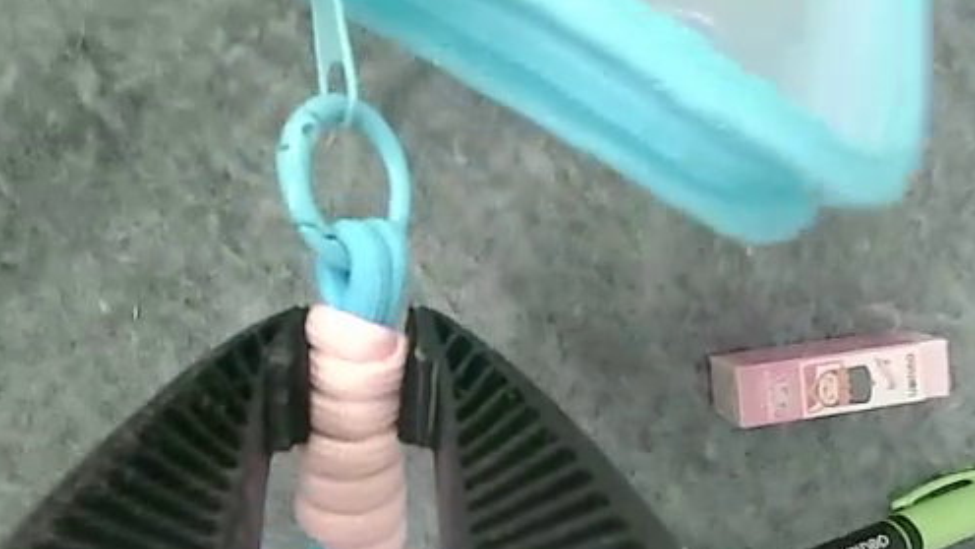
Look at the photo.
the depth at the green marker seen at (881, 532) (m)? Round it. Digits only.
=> 0.23
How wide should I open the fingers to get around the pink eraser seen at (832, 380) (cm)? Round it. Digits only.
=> 2
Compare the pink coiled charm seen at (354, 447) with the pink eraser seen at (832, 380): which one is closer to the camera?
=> pink coiled charm
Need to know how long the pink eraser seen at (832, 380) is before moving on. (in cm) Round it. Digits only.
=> 6
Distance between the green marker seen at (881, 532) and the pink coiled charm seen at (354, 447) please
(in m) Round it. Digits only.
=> 0.18
